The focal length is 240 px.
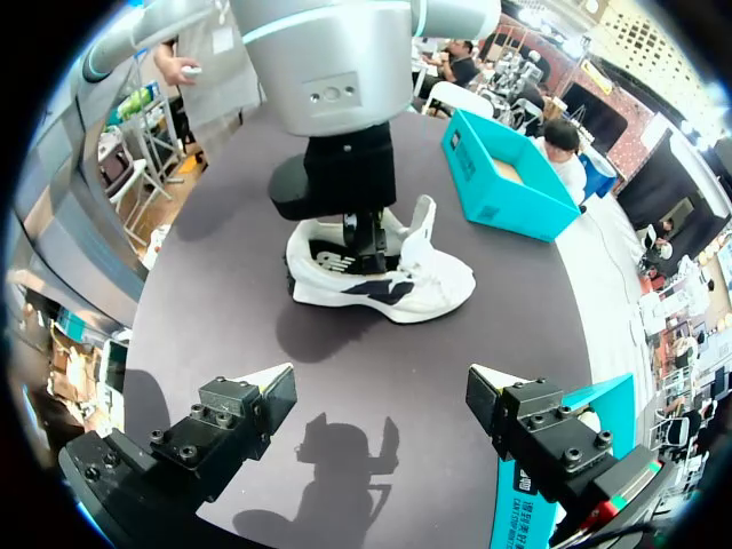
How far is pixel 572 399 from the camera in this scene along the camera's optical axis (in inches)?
13.52

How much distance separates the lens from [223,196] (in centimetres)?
40.9

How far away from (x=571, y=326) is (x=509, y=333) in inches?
8.92

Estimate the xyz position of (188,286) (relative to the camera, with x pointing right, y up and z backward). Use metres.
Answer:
(-0.327, -0.009, -0.309)

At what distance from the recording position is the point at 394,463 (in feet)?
0.865

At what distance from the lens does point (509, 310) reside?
1.387ft

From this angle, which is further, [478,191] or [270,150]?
[270,150]

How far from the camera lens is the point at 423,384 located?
1.076 ft

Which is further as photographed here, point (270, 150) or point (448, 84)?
point (448, 84)

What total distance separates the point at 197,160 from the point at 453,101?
2060mm

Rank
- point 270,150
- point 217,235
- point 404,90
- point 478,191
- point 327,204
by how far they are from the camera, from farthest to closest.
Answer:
point 270,150, point 478,191, point 217,235, point 327,204, point 404,90

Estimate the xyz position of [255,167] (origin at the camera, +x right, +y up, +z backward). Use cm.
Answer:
(-29.7, 26.7, -46.4)

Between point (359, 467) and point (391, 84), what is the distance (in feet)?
1.279

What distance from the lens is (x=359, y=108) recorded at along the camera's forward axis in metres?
0.102

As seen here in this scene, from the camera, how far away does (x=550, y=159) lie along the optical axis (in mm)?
1046

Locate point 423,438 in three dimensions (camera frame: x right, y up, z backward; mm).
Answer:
(60, -225, -288)

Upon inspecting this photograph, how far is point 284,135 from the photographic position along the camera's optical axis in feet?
1.786

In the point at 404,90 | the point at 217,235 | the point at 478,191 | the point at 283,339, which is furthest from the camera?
the point at 478,191

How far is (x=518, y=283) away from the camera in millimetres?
462

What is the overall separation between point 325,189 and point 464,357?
1.060ft

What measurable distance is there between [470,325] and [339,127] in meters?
0.366

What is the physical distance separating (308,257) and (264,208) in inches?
8.62
